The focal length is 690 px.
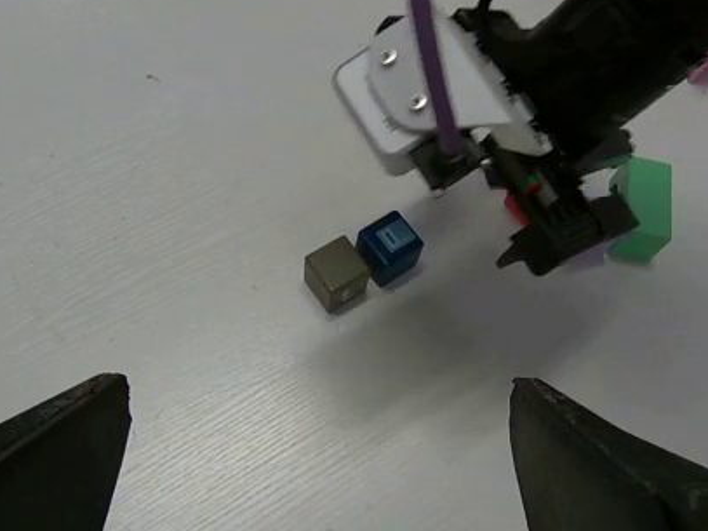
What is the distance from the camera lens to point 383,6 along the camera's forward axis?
21.02 inches

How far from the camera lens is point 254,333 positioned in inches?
16.07

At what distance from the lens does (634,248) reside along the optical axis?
446mm

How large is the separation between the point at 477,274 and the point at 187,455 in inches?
8.28

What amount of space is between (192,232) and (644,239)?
28.7 centimetres

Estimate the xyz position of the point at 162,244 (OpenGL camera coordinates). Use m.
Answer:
(-0.120, 0.013, -0.429)

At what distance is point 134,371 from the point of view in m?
0.391

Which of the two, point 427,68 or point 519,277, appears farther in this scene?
point 519,277

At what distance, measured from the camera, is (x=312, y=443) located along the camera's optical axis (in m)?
0.382

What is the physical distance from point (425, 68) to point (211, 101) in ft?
0.930

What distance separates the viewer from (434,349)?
1.362ft

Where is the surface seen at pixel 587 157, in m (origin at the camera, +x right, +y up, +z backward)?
(0.100, 0.046, -0.298)

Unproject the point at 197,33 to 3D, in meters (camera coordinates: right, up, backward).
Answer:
(-0.114, 0.168, -0.506)

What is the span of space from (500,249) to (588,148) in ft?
0.509

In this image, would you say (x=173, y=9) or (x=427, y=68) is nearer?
(x=427, y=68)

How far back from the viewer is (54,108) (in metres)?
0.466

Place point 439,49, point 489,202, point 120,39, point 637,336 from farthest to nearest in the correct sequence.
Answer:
point 120,39, point 489,202, point 637,336, point 439,49

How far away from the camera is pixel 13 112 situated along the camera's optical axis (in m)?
0.462

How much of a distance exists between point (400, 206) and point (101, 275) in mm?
195

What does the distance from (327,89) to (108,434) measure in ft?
1.295

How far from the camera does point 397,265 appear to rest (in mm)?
414

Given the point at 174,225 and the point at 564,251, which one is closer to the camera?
the point at 564,251

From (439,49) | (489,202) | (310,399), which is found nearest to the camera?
(439,49)
